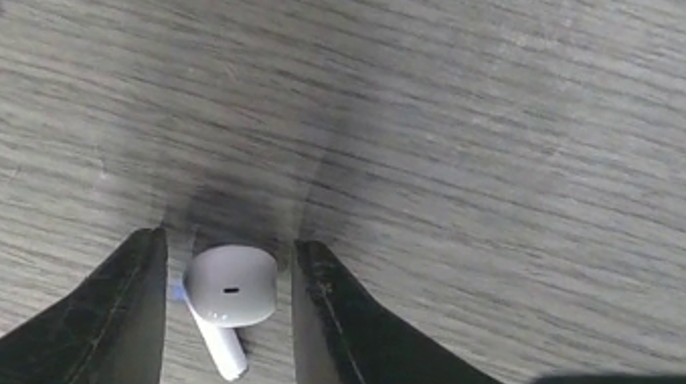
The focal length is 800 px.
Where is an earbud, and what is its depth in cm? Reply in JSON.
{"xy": [229, 279], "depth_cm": 14.6}
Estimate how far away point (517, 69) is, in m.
0.132
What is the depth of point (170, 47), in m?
0.137
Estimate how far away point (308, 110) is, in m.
0.139
